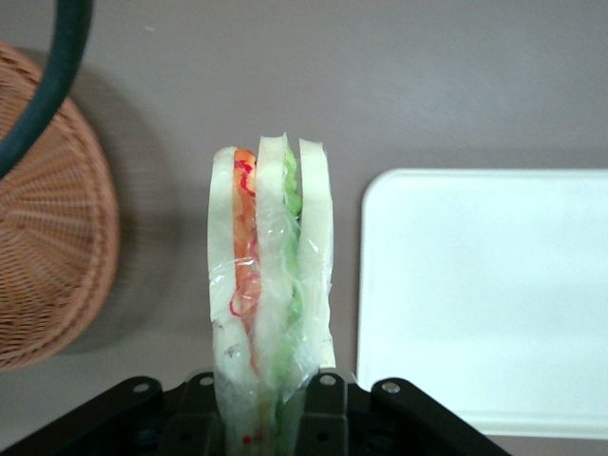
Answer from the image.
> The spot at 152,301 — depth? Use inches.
14.6 inches
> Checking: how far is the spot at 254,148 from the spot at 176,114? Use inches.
3.0 inches
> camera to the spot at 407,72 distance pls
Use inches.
12.5 inches
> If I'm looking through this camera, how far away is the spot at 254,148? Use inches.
13.3 inches
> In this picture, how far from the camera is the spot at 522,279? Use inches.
13.7 inches
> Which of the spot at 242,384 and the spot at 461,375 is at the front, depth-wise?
The spot at 242,384
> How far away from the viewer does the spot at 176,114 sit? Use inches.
13.1 inches
